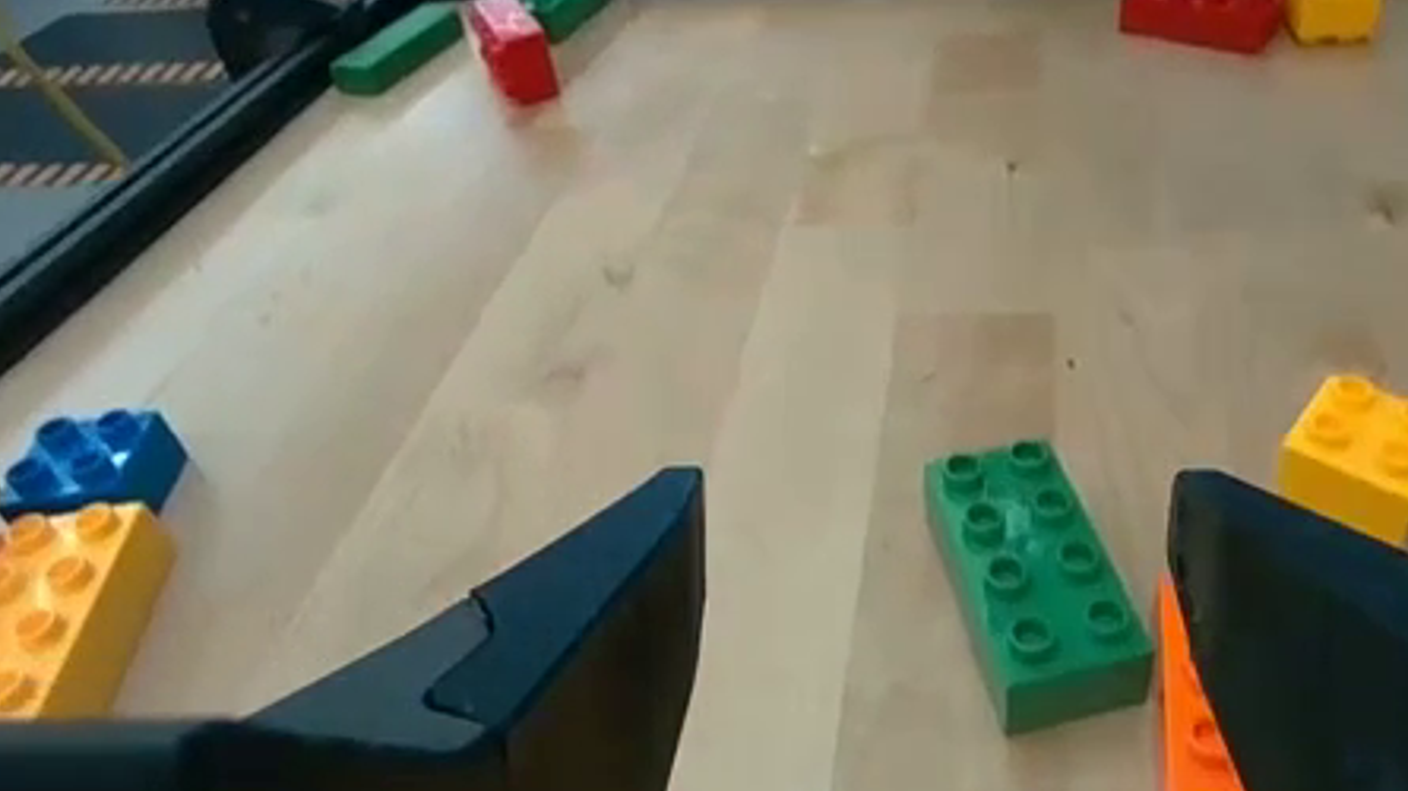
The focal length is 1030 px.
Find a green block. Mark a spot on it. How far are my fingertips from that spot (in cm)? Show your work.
Where the fingertips would meet: at (938, 534), depth ~ 11.0 cm
Green block: at (1042, 580), depth ~ 22.1 cm
Forward = object depth - fingertip depth = 22.1 - 11.0 = 11.1 cm
Right of the fingertips ~ 3.3 cm
Down from the fingertips ~ 3.0 cm
Straight-line distance = sqrt(forward**2 + right**2 + down**2) = sqrt(11.1**2 + 3.3**2 + 3.0**2) = 12.0 cm
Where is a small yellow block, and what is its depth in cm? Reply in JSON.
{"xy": [1368, 454], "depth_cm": 24.0}
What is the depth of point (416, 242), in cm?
38.6
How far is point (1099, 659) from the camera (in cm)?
20.6
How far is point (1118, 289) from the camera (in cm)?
32.8
